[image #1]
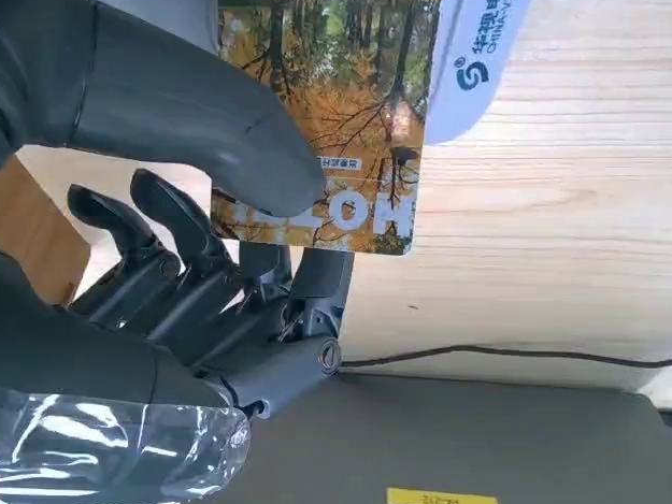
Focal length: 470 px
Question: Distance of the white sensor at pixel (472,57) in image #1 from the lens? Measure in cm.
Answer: 14.2

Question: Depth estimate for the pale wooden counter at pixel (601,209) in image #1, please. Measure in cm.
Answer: 22.9

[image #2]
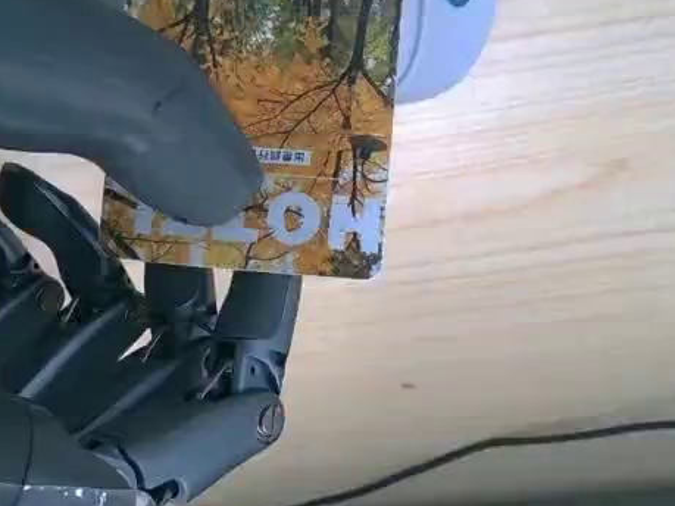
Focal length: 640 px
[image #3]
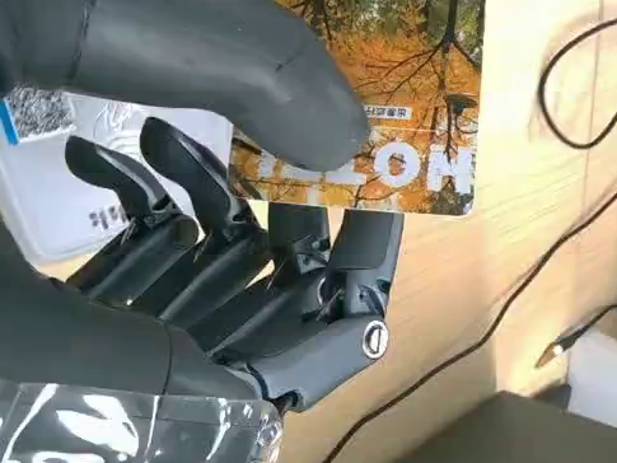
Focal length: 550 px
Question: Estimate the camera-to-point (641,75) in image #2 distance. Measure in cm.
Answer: 21.5

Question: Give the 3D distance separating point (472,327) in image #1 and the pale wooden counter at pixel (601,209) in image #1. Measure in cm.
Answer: 13.3

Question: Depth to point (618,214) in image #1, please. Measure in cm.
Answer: 23.1

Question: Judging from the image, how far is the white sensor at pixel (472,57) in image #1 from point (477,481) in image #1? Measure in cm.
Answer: 29.6

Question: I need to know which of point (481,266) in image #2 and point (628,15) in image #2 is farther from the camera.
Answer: point (481,266) in image #2

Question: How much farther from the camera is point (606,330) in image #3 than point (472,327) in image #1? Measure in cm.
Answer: 25.7

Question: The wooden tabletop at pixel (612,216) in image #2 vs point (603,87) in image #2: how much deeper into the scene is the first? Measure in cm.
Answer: 3.7

